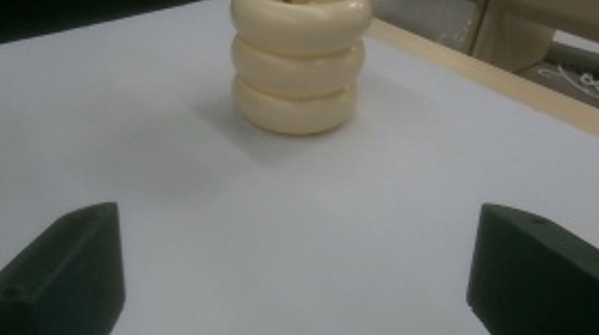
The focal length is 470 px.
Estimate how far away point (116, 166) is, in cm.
33.2
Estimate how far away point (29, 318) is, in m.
0.065
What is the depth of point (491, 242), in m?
0.091
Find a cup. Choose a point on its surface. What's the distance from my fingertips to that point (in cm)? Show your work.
Where the fingertips would meet: at (289, 232), depth ≈ 11.2 cm
Cup: at (299, 48), depth ≈ 31.3 cm
Forward = object depth − fingertip depth = 31.3 − 11.2 = 20.1 cm
Right of the fingertips ≈ 2.3 cm
Down from the fingertips ≈ -10.7 cm
Distance = √(forward² + right² + down²) = √(20.1² + 2.3² + (-10.7)²) = 22.9 cm
